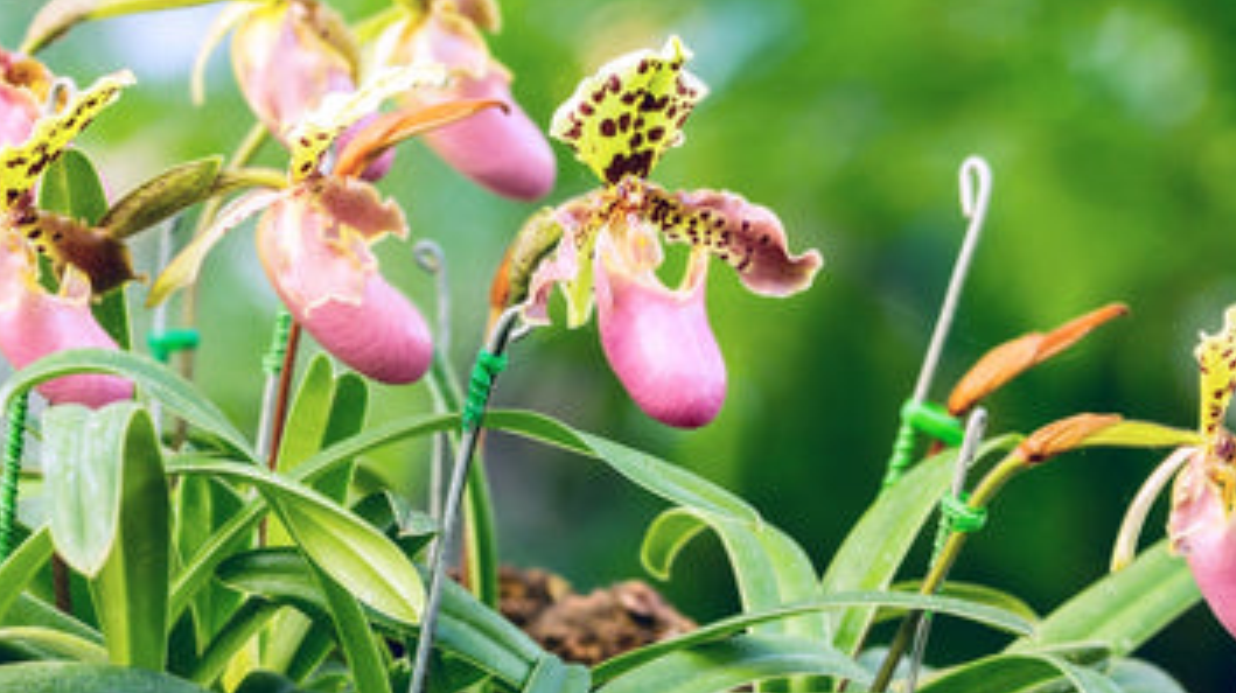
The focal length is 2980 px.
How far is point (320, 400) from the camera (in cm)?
81.1
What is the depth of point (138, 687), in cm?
67.6
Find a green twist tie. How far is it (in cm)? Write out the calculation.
Location: (12, 477)
Edge pixels: (1, 561), (22, 393)
Size in the image = sqrt((22 - 1)**2 + (561 - 393)**2) = 169 px
True size ~ 4.0 cm
Distance = focal length * true size / size in the image = 2980 * 4.0 / 169 = 70.5 cm
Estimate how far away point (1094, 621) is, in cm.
81.0
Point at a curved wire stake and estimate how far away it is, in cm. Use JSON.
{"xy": [453, 509], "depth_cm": 67.2}
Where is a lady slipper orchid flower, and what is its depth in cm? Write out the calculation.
Location: (639, 229)
Edge pixels: (621, 57), (688, 425)
Size in the image = sqrt((688 - 621)**2 + (425 - 57)**2) = 374 px
True size ~ 8.2 cm
Distance = focal length * true size / size in the image = 2980 * 8.2 / 374 = 65.3 cm
